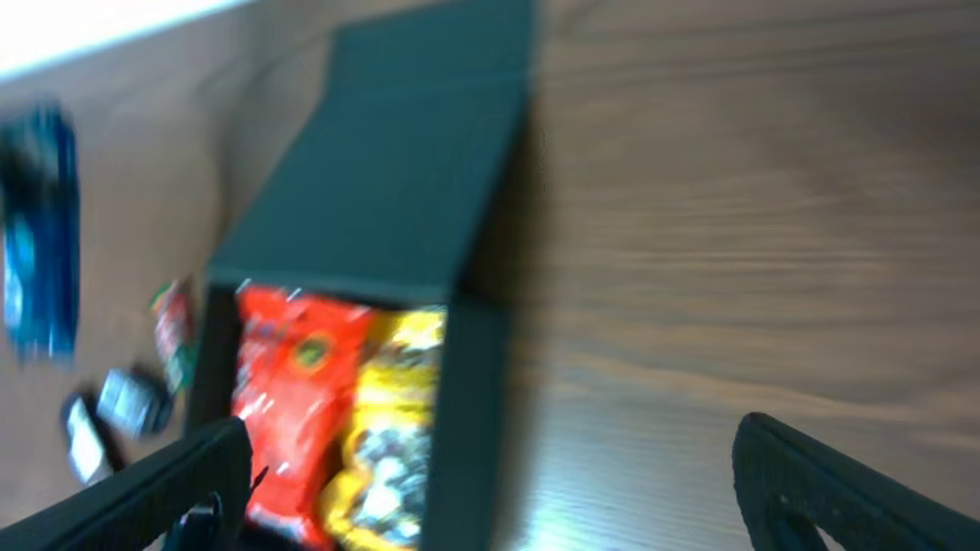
Suppose the photo fades out column by column, beginning on the right. Is the blue Oreo packet at (39, 175) gone before the middle of the picture?
(A) no
(B) yes
(A)
If the blue Oreo packet at (39, 175) started tipping sideways toward the yellow packet at (372, 498), which side of the blue Oreo packet at (39, 175), left or right as the camera sees it, would need a brace?
(A) left
(B) right
(B)
In standard image coordinates, where y grows downward, which of the yellow packet at (372, 498) or the blue Oreo packet at (39, 175) has the larger y value?
(A) the blue Oreo packet
(B) the yellow packet
(B)
